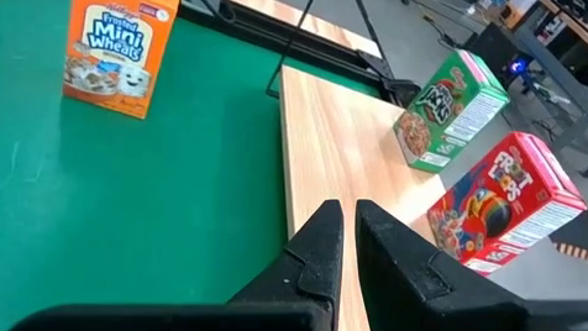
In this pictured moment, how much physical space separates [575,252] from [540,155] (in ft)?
7.451

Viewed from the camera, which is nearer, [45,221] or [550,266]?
[45,221]

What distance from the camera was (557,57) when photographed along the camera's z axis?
123.02 inches

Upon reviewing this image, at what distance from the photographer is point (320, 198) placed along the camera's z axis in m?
0.360

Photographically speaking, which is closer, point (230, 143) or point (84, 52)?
point (84, 52)

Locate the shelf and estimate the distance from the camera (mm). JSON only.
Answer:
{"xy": [320, 145], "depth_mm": 414}

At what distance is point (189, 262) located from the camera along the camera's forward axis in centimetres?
31.1

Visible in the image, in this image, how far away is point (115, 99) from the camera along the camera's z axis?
372mm

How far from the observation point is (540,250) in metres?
1.967

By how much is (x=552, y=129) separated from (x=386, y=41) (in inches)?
59.51

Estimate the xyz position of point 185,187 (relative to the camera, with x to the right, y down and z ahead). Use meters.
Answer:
(-0.093, 0.018, 0.357)

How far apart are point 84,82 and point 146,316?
0.374m

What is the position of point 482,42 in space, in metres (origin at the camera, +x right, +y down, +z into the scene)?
(1.584, -1.033, 3.259)

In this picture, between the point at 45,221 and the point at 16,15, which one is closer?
the point at 45,221

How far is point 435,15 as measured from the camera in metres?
4.127

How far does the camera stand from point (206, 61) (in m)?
0.498

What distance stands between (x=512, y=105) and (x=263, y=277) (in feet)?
11.931

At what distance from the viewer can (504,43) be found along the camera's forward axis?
120.60 inches
